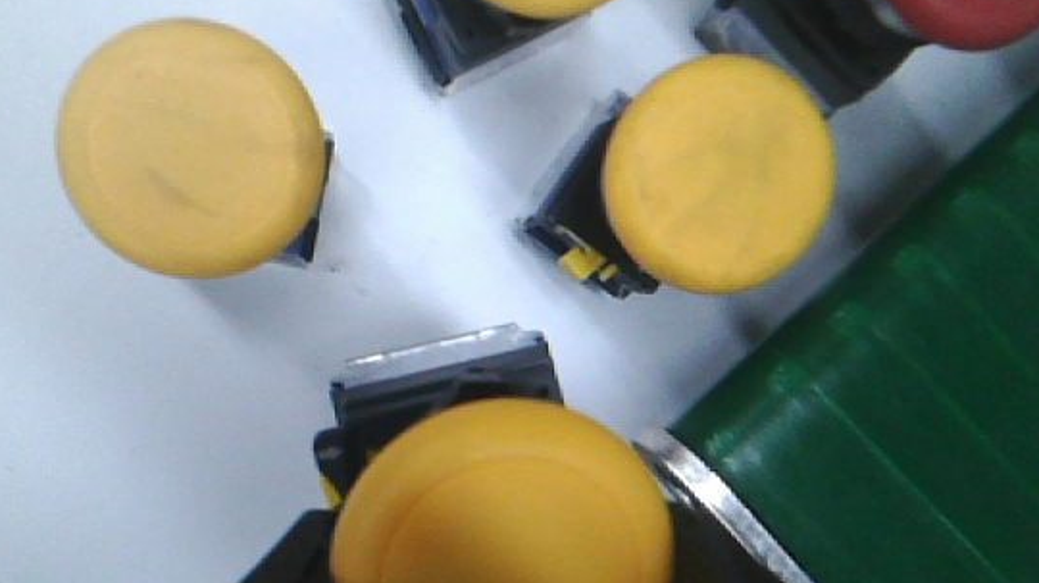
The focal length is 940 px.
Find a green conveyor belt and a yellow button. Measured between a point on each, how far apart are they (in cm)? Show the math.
Green conveyor belt: at (918, 435), depth ≈ 16.7 cm
Yellow button: at (505, 541), depth ≈ 10.8 cm
Difference in the image plane ≈ 7.3 cm
Depth difference = 16.7 - 10.8 = 5.9 cm
Distance = √(difference in the image plane² + depth difference²) = √(7.3² + 5.9²) = 9.4 cm
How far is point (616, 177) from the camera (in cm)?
15.0
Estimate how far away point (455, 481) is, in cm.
10.7
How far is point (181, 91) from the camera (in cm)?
13.8
